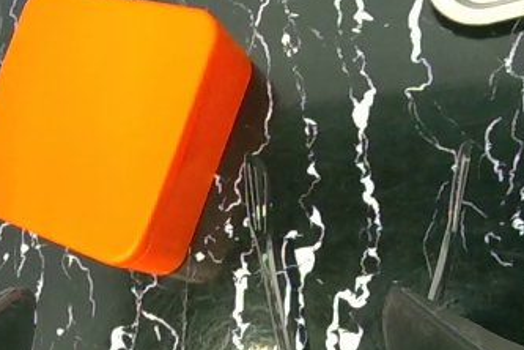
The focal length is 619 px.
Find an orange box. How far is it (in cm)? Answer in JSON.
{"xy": [100, 124], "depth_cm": 43.2}
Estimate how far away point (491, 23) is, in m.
0.386
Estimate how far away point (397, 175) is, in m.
0.404
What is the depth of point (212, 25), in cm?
40.8
